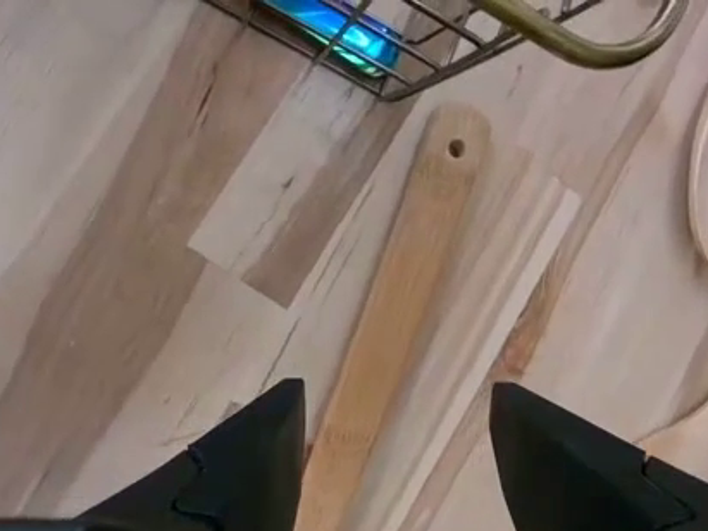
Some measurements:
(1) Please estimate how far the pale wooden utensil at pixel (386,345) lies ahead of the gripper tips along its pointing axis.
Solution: I'd say 10.9 centimeters.
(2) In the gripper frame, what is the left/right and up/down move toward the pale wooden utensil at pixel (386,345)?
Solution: It's 0.5 centimeters to the right and 3.3 centimeters down in the gripper's frame.
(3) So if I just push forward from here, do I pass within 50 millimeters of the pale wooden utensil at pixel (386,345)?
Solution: yes
